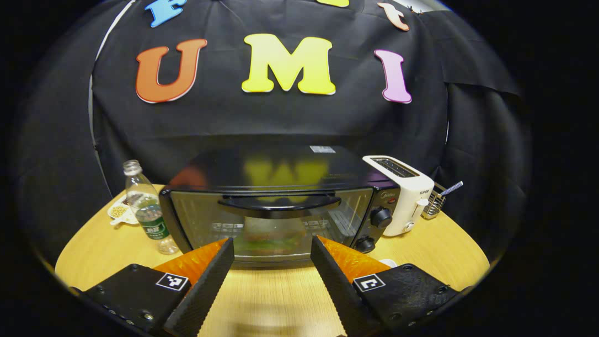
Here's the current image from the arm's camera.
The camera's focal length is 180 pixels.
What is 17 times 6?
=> It's 102.
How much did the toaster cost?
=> I can't tell the toaster's price from a photo.
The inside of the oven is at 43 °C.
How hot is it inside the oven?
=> It's 43 °C inside the oven.
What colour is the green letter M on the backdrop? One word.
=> Yellow
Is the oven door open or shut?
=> It's shut.
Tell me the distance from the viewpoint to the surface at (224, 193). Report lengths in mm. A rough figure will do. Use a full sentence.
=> Looking through the camera, the surface at (224, 193) is about 172 mm away.
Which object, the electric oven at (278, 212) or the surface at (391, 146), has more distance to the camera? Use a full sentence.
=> Given the electric oven at (278, 212) and the surface at (391, 146), the farther one from the lens is the surface at (391, 146).
